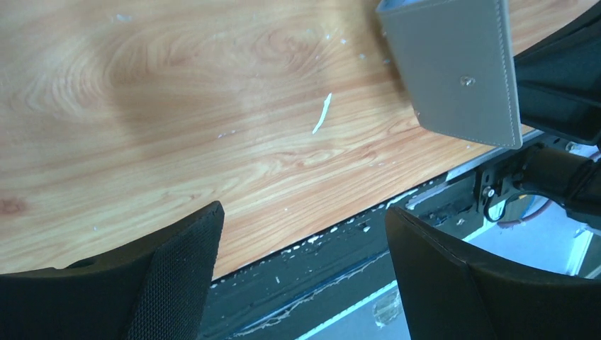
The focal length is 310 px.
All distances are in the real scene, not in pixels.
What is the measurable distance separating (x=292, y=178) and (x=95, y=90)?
146mm

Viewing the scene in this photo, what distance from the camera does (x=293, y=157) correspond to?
0.816ft

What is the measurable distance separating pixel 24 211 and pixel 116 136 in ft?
0.222

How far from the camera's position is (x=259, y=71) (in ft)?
0.692

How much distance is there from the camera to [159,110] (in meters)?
0.191

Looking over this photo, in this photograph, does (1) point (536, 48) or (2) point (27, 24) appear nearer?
(2) point (27, 24)

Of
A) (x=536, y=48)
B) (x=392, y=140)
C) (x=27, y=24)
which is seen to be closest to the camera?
(x=27, y=24)

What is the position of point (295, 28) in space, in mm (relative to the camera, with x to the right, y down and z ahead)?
(-8, -100, 211)

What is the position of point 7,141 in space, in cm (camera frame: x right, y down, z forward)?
(-16.1, -1.7, 16.3)

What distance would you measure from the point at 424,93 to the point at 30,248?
284mm

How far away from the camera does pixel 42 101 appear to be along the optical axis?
0.164 m

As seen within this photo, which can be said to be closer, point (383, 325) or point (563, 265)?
point (383, 325)

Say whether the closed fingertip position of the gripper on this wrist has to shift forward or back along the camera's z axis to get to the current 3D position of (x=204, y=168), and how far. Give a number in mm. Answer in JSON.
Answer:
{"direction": "forward", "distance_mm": 69}

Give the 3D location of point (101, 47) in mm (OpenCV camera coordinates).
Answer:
(-113, -70, 166)

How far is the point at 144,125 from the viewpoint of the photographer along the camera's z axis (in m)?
0.190

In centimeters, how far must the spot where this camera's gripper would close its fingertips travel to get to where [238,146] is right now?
9.7

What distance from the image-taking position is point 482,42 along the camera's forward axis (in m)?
0.165

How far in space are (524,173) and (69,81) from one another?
478 mm

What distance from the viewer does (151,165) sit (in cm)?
20.1

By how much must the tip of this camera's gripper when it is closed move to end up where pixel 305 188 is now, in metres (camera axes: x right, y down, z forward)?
(0.000, -0.006, 0.117)

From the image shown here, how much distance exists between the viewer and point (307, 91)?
0.764 ft

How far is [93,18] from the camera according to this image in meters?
0.161

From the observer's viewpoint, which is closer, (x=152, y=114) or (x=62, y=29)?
(x=62, y=29)

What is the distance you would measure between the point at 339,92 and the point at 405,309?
0.569 feet

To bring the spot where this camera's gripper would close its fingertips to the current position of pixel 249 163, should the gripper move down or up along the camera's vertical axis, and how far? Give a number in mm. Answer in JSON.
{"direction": "up", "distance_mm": 26}

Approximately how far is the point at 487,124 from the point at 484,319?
169 millimetres

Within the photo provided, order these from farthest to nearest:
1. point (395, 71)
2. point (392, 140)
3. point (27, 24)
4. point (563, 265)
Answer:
point (563, 265)
point (392, 140)
point (395, 71)
point (27, 24)
